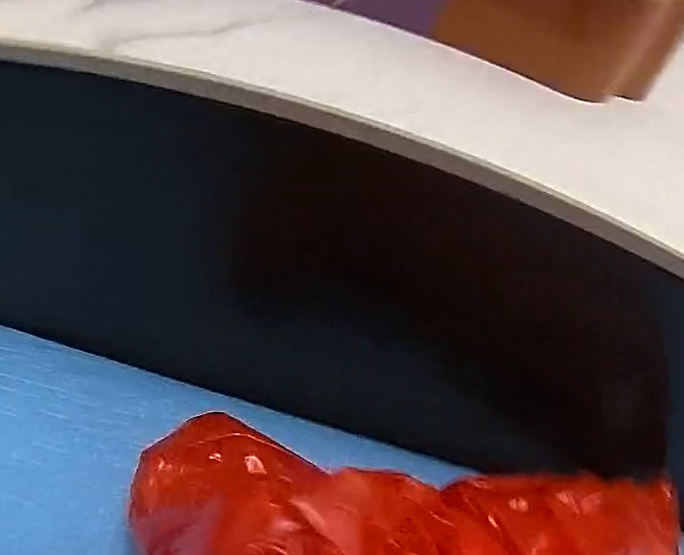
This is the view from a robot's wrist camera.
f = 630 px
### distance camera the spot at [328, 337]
13.8 centimeters

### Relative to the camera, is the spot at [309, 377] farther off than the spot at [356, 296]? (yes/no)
Yes

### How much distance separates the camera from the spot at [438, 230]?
11.2 centimeters

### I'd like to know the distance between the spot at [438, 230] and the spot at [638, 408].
6.7 centimeters

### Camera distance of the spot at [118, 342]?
15.7 centimeters

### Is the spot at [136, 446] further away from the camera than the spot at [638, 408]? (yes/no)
Yes

